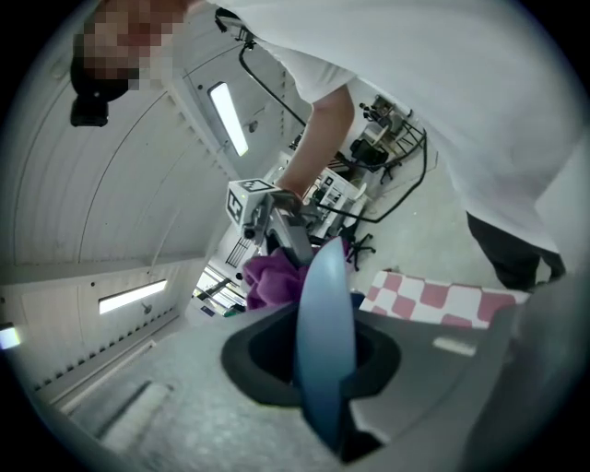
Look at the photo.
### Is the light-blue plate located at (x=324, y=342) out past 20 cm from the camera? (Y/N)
N

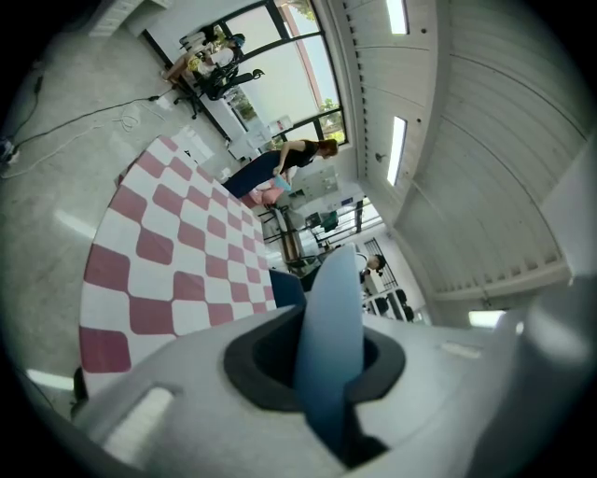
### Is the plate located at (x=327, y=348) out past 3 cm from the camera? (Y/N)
Y

